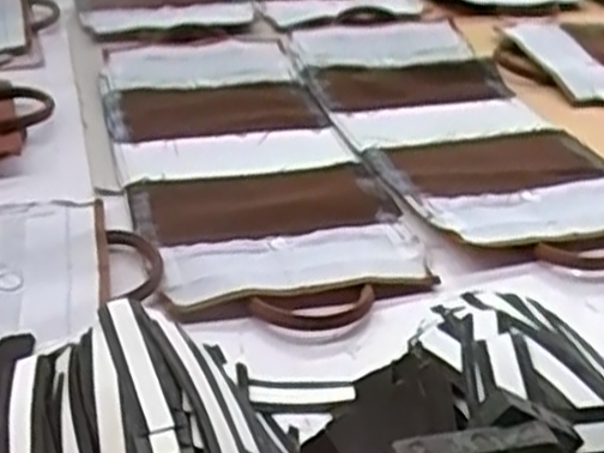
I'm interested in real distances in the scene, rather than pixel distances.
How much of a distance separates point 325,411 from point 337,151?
381mm

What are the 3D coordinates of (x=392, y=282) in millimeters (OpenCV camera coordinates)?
(73, 45, 733)

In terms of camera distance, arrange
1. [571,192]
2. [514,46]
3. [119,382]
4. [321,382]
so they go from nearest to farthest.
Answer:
[119,382], [321,382], [571,192], [514,46]

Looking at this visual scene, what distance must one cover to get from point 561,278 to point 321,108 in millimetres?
361

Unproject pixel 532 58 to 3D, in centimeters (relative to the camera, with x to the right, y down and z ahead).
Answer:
(28.7, -21.1, 114.1)

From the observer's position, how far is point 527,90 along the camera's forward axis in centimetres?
108.2

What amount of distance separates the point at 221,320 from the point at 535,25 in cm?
74.0

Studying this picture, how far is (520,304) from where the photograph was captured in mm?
623

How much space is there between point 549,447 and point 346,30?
2.568ft

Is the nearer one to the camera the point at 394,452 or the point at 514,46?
the point at 394,452

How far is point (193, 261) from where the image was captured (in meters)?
0.75

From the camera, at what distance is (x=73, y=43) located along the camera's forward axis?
1068 mm

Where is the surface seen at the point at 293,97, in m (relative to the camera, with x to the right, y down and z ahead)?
(-0.010, -0.146, 1.014)

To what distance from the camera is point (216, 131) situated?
94.7cm

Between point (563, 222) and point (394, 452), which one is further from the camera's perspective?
point (563, 222)

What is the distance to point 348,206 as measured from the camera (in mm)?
828

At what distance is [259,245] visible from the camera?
779 millimetres

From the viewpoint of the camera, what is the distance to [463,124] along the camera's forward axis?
1.00 metres

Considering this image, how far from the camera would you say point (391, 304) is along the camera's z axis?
2.376ft

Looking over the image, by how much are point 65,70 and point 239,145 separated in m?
0.25

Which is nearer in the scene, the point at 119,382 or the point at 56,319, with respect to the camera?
the point at 119,382

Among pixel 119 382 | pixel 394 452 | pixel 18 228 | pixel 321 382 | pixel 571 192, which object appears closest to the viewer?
pixel 394 452

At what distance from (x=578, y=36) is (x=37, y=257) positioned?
2.635ft
